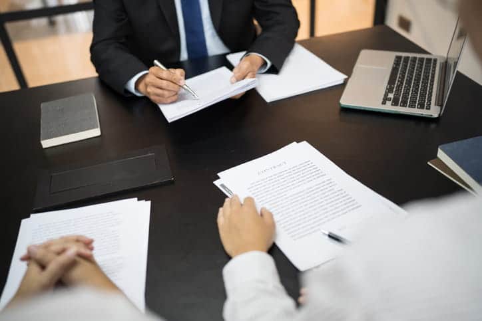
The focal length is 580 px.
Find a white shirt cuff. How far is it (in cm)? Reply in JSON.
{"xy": [249, 271], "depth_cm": 86.9}
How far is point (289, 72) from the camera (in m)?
1.36
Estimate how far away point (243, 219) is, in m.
0.95
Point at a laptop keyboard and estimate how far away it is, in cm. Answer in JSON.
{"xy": [411, 82], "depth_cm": 124.5}
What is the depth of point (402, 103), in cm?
118.6
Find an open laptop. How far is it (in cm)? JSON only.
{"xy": [403, 80], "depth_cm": 125.9}
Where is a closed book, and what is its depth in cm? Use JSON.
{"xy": [68, 120], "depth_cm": 121.7}
